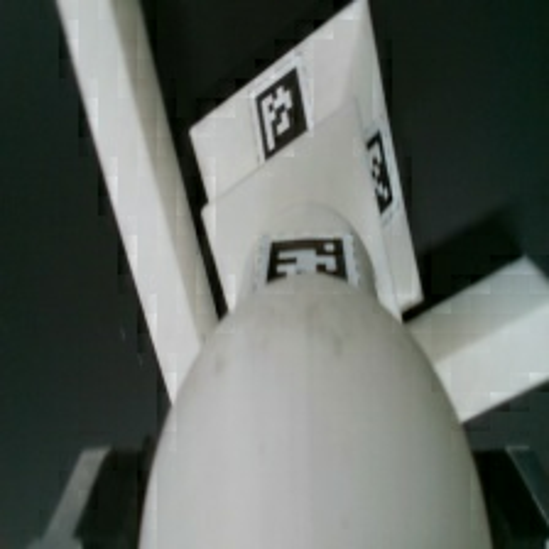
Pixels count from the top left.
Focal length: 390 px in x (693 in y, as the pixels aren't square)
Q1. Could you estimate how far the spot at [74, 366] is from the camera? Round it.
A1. 22 cm

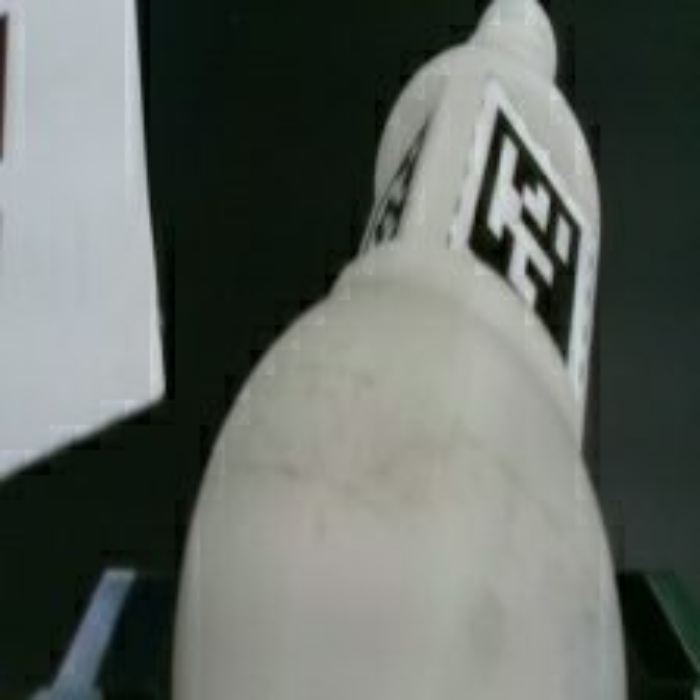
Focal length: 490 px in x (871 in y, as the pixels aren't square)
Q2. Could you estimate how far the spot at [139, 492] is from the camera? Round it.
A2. 14 cm

